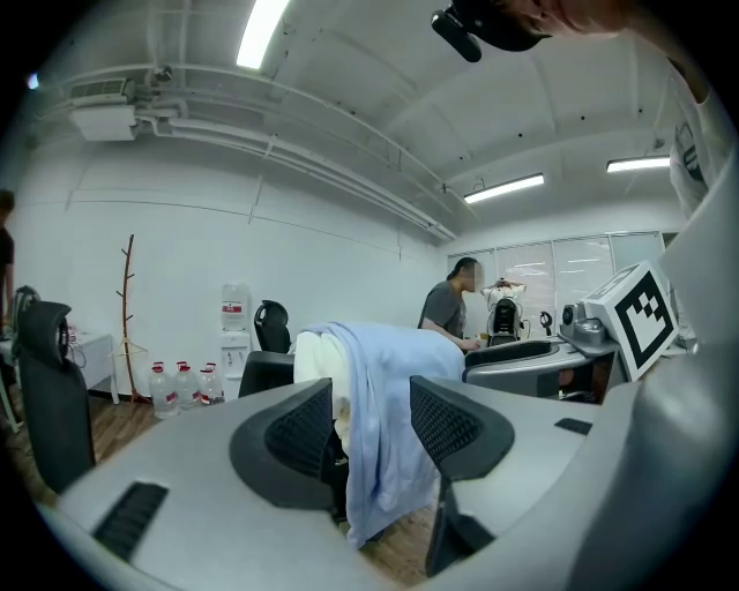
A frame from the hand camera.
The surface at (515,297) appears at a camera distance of 66.8 inches.
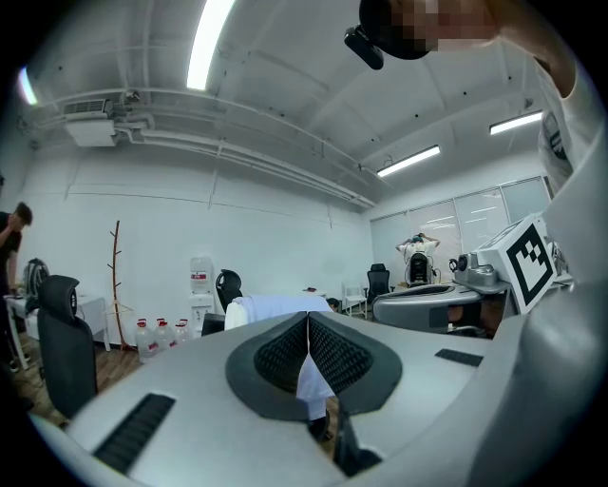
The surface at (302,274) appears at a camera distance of 101.4 inches.
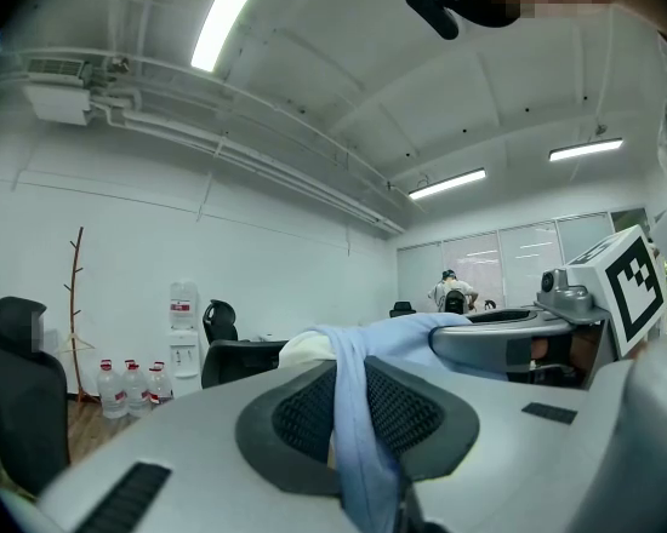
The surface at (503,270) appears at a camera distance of 95.3 inches.
